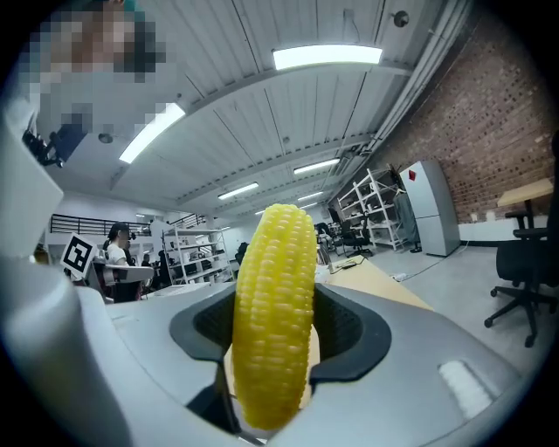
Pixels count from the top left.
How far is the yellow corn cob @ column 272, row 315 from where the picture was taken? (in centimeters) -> 5.9
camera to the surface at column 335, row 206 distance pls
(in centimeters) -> 533.3
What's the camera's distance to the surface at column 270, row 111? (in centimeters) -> 164.9
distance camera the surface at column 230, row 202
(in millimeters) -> 4740
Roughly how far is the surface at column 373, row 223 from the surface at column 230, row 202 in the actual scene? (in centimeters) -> 485.3
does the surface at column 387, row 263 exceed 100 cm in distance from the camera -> yep
